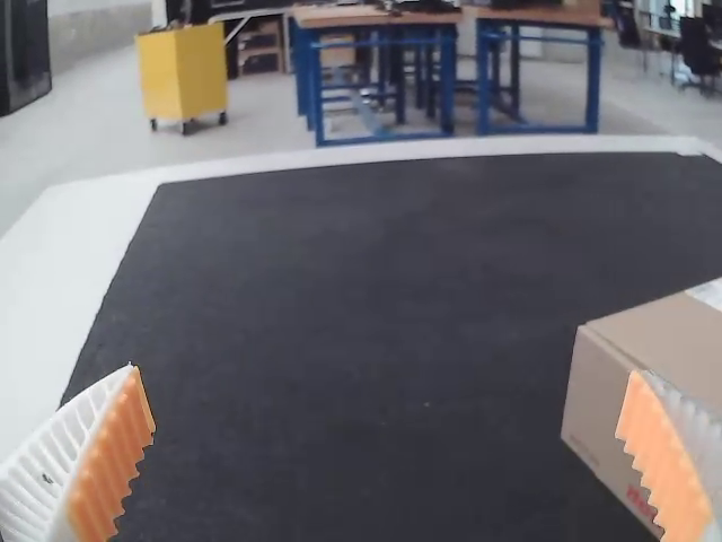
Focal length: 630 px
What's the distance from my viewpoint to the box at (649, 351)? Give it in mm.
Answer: roughly 323 mm
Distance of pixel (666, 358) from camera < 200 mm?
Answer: no
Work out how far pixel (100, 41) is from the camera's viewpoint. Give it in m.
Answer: roughly 7.421 m
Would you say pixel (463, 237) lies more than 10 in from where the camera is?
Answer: yes
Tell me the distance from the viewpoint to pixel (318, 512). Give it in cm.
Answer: roughly 34.1 cm
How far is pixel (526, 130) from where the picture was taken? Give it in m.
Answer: roughly 3.433 m
